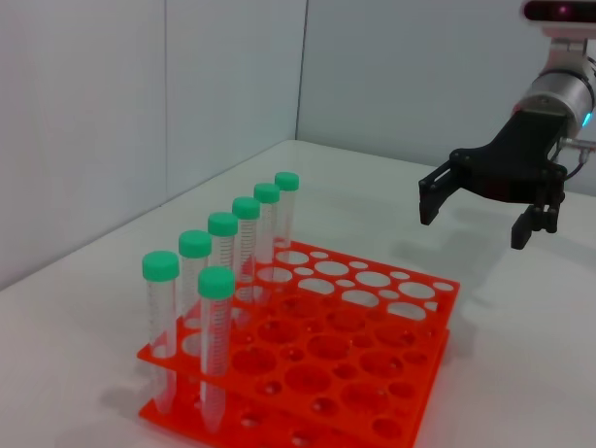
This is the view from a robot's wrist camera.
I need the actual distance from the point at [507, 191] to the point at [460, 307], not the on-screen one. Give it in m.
0.134 m.
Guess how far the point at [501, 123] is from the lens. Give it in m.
0.892 m.
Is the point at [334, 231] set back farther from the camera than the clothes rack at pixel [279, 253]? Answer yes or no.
I can't find the clothes rack in this picture.
